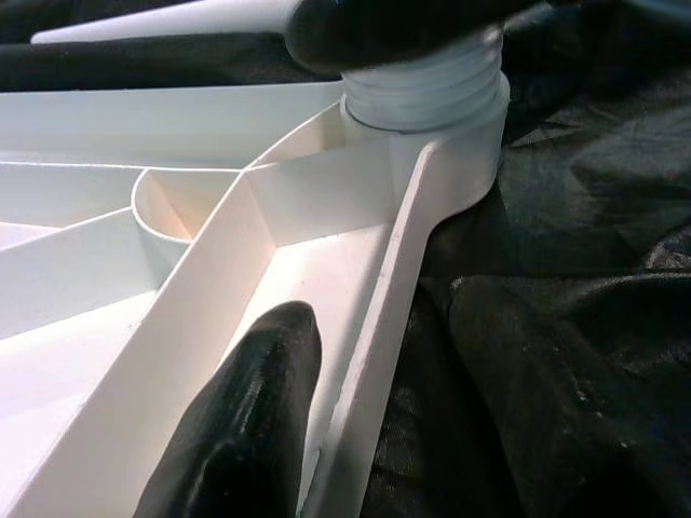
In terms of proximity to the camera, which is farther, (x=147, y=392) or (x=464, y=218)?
(x=464, y=218)

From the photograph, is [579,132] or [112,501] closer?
[112,501]

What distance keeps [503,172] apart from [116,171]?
0.149 meters

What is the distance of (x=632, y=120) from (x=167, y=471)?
18.5cm

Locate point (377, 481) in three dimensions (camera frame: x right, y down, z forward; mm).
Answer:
(6, 48, 95)

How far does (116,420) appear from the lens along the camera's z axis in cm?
9.8

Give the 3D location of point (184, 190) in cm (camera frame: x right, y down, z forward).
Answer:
(-6.1, -2.5, 15.7)

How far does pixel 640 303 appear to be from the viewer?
10.5cm

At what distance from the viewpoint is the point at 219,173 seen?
0.152 meters

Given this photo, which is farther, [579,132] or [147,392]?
[579,132]

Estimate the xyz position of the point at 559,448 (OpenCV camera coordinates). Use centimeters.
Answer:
(2.9, 2.6, 6.1)

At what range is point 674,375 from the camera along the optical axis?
95 mm

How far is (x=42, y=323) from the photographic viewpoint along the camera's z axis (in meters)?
0.165

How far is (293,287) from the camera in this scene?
0.501 ft

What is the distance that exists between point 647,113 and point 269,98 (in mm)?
147

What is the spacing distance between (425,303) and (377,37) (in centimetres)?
7.5

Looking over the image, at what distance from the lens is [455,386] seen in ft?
0.343

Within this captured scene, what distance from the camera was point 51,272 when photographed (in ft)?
0.501

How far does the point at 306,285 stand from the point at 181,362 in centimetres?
4.9

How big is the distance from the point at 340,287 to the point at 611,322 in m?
0.078

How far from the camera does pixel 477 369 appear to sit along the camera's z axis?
9.2 centimetres
